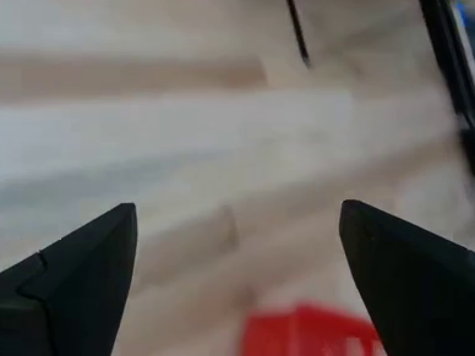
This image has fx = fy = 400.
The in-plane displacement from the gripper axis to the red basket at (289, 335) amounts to 4.7 centimeters right and 14.7 centimeters down.
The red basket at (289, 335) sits 18.7 centimeters from the gripper's fingertips.
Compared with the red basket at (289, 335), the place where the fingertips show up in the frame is higher.
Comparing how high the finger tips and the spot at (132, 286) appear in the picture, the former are higher.
